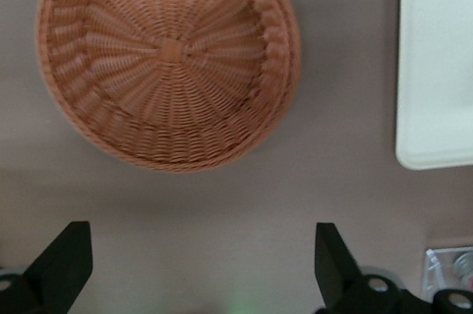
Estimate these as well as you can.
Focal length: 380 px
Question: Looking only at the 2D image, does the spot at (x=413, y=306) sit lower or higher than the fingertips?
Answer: Lower.

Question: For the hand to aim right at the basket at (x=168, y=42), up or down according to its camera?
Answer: Up.

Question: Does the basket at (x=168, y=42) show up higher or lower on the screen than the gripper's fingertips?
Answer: Higher.

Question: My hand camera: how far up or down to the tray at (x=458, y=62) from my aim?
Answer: Up by 0.055 metres.

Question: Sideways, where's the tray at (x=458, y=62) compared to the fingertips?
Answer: Right by 0.287 metres.

